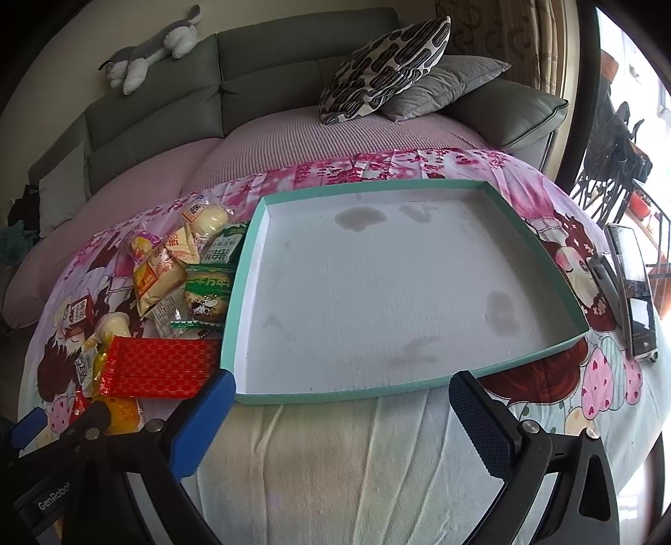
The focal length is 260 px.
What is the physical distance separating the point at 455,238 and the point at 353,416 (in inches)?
7.82

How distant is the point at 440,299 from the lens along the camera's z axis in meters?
0.201

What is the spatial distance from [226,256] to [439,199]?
0.252 m

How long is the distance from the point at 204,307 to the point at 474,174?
0.408 meters

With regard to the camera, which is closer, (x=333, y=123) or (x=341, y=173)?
(x=341, y=173)

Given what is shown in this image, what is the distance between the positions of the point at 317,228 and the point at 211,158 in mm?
452

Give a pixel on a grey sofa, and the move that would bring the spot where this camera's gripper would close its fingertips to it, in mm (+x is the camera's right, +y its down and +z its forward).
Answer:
(260, 80), offset (-288, -814, 524)

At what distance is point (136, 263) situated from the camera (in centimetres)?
25.5

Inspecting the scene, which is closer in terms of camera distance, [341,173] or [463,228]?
[463,228]

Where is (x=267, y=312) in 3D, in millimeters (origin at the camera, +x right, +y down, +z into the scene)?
(-61, 14, 210)

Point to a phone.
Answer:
(635, 289)

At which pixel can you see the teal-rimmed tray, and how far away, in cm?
[248,268], 22.2 cm

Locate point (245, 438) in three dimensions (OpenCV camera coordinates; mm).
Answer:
(-65, 97, 148)

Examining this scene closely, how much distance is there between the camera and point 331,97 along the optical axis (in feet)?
1.579

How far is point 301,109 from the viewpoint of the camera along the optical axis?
677 mm

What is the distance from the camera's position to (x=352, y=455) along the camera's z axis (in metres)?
0.138

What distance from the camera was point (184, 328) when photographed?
0.633ft

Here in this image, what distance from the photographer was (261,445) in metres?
0.145

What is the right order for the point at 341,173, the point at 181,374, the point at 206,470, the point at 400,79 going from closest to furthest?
the point at 206,470
the point at 181,374
the point at 341,173
the point at 400,79

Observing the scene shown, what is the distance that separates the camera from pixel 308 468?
0.134 metres
